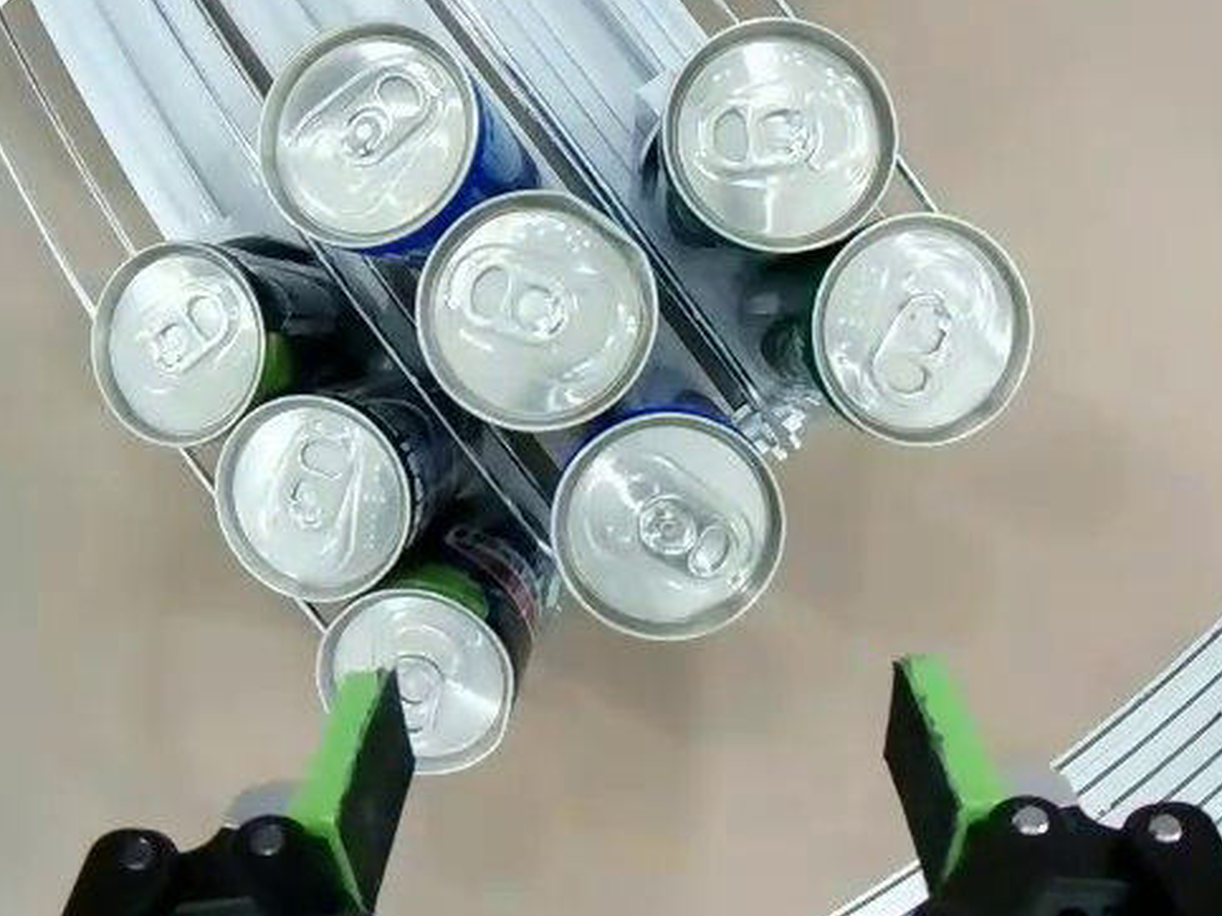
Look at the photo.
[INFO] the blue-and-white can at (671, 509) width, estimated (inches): 2.0
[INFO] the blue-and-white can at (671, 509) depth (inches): 7.7
